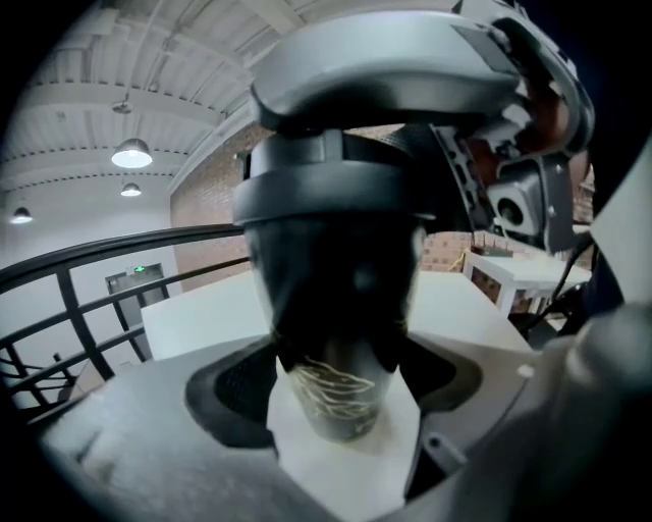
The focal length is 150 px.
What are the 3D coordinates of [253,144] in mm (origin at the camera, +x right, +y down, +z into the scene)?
(-911, -1350, 1455)

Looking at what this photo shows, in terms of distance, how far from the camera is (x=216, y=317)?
26.4 centimetres

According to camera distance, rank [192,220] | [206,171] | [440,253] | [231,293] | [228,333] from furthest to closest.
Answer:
[192,220], [206,171], [440,253], [231,293], [228,333]

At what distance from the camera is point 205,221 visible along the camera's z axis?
2200mm

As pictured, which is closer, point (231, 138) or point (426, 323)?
point (426, 323)

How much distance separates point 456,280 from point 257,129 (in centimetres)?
224.9

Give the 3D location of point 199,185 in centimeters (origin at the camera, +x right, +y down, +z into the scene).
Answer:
(-240.1, -134.4, 214.5)

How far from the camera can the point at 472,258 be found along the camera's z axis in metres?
0.81

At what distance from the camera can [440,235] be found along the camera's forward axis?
0.94 m

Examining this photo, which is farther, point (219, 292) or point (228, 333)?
point (219, 292)

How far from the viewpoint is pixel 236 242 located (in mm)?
1859

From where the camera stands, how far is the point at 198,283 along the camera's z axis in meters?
2.78

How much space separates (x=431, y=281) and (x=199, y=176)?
11.721 ft

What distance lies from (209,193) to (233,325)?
9.135ft

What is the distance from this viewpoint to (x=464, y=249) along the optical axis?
2.891 ft

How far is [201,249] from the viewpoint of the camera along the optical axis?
241.6 centimetres

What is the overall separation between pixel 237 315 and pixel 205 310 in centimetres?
9.7
